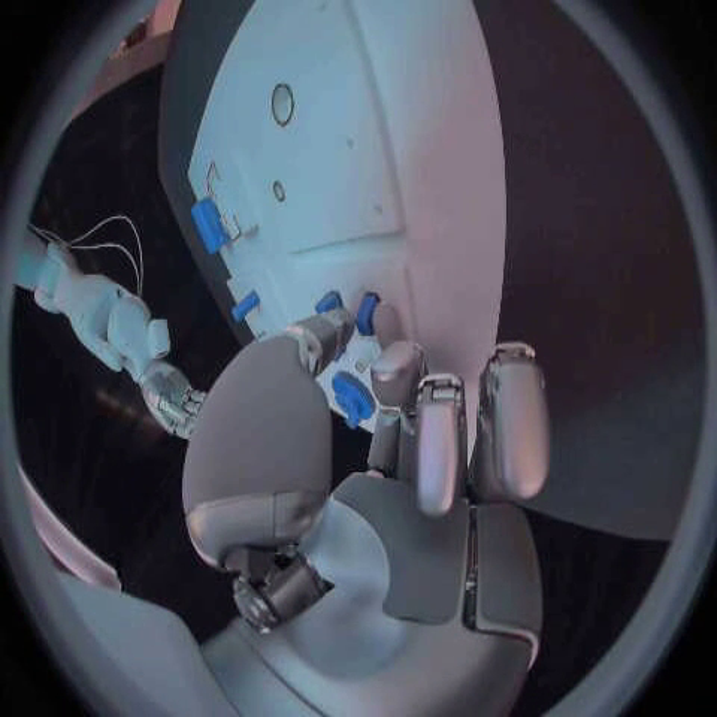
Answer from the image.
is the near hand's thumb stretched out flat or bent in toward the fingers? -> The thumb is bent in toward the fingers.
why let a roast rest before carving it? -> Resting lets the juices settle so less runs out when you cut it.
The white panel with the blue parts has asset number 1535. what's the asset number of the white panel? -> It's 1535.
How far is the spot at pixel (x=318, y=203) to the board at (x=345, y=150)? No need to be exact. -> Approximately 4cm
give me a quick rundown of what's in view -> A grey robotic hand is reaching toward a white panel with several small blue parts on it. A second robotic arm and hand come in from the left. The surroundings are mostly dark.
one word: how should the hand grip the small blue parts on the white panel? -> Gently
